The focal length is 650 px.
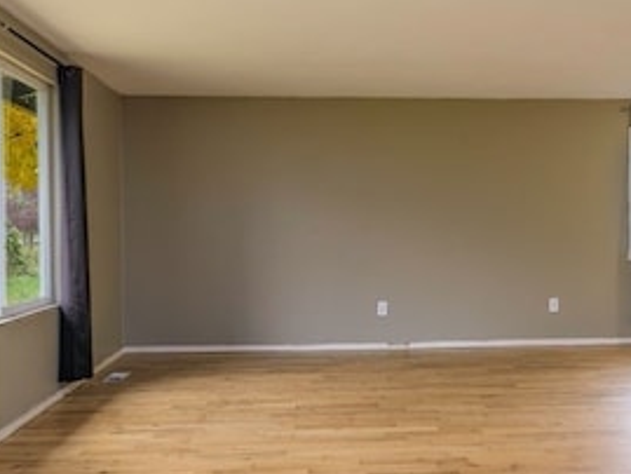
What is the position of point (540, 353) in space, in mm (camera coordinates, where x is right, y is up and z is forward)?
(1949, -995, 5511)

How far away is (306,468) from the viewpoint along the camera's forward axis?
10.1 feet

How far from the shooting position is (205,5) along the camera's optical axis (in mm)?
3461

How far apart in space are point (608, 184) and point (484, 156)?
1185 mm

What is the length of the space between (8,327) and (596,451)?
320 cm

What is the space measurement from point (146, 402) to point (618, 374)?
11.0ft

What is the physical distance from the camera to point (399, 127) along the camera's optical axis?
5831 millimetres

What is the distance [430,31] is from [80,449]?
9.85 feet

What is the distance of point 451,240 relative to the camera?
583 centimetres

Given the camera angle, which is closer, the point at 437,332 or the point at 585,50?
the point at 585,50

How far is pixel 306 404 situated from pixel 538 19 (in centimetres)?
269

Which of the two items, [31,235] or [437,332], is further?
[437,332]

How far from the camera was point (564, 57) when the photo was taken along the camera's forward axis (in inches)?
174

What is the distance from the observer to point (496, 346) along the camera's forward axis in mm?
5801

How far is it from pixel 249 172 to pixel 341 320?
1.55 metres

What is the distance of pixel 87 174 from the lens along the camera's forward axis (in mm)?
4993

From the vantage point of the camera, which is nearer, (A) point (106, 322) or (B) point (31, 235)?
(B) point (31, 235)

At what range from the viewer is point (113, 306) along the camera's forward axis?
5662 mm

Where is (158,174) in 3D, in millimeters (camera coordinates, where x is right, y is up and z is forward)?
(-1369, 553, 5885)

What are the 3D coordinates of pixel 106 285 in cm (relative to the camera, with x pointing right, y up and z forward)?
(-168, -39, 546)

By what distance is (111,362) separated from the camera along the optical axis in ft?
17.9
